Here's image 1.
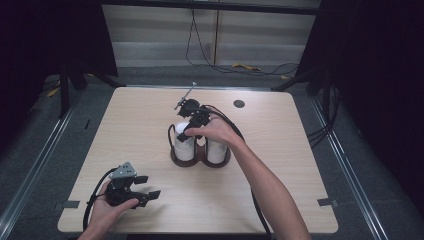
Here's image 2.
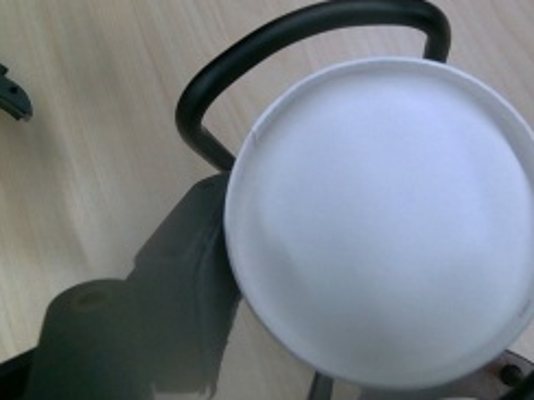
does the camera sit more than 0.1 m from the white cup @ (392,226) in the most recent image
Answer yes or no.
No.

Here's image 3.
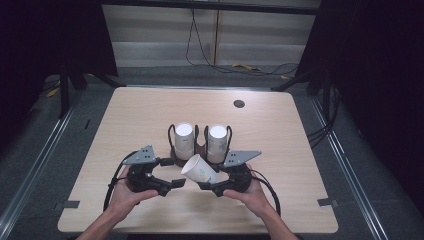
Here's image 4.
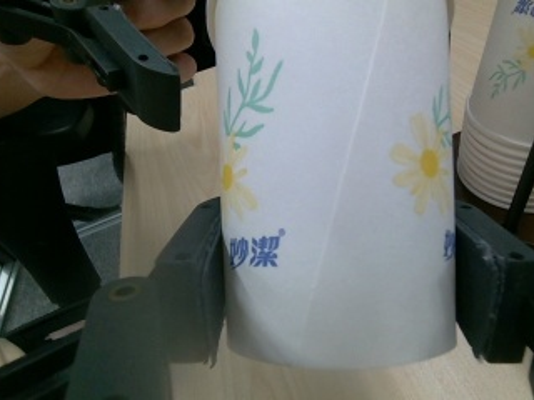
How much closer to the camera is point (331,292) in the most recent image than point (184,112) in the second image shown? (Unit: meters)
0.049 m.

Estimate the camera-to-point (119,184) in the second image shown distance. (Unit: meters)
Approximately 0.247 m.

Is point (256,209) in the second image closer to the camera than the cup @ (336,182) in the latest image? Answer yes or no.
No.

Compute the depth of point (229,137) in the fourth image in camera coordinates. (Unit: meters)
Approximately 0.069 m.

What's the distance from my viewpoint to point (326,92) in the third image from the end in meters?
Approximately 0.080 m.

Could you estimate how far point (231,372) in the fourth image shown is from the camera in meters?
Approximately 0.184 m.

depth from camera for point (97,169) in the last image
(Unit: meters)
Approximately 1.628 m.

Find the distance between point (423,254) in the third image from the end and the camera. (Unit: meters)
Approximately 0.075 m.

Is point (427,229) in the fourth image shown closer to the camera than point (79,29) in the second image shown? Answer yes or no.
Yes.

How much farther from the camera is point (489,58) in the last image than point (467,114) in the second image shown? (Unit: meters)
0.085 m.

